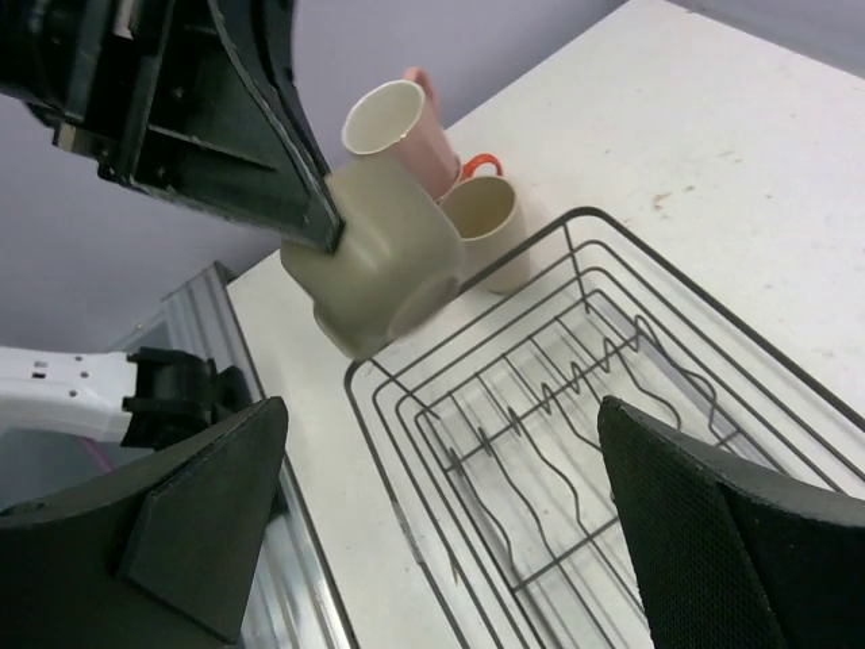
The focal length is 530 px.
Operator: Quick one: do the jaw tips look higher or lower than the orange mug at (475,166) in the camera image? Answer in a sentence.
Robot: In the camera image, the jaw tips appear lower than the orange mug at (475,166).
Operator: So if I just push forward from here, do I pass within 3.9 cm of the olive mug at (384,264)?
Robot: yes
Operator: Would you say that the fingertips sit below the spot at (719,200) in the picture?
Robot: Yes.
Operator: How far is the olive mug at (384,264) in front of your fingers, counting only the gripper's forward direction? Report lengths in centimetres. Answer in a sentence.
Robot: The remaining forward travel before the fingers are even with the olive mug at (384,264) is 6.1 cm.
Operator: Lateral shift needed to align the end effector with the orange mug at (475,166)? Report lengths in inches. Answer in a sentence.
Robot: Measured sideways from the fingers, the position of the orange mug at (475,166) is 1.3 in to the right.
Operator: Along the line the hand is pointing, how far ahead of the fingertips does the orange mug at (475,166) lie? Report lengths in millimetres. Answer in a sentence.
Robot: Ignoring sideways offset, the orange mug at (475,166) is ahead of the fingertips along the tool axis by 387 mm.
